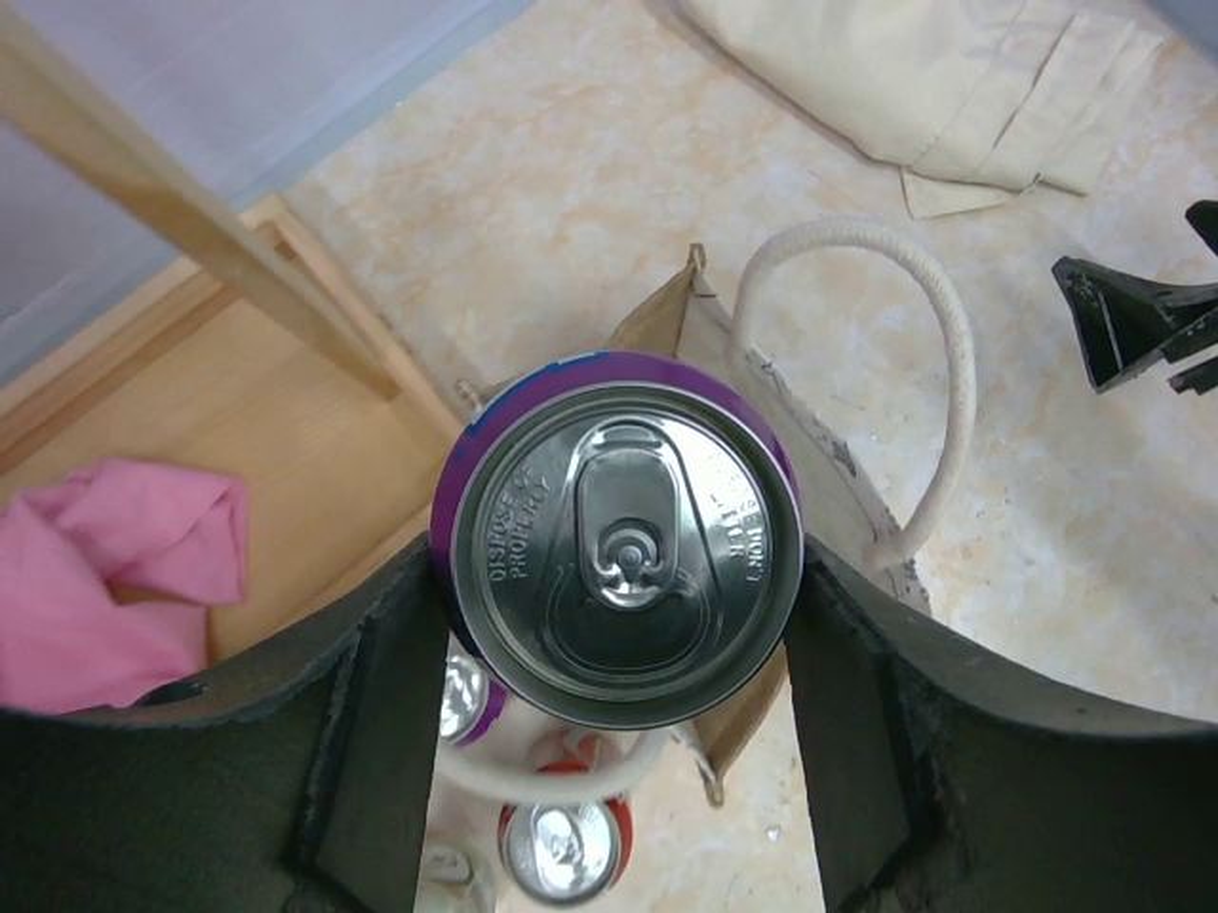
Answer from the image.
Between the white handle at pixel 830,233 and the purple-rimmed can at pixel 619,537, how far is it, in cm? Leave out the unit. 19.0
The purple-rimmed can at pixel 619,537: how wide, in cm? Leave out the unit. 5.7
Identify the one closer to the camera: the white handle at pixel 830,233 or the purple-rimmed can at pixel 619,537. purple-rimmed can
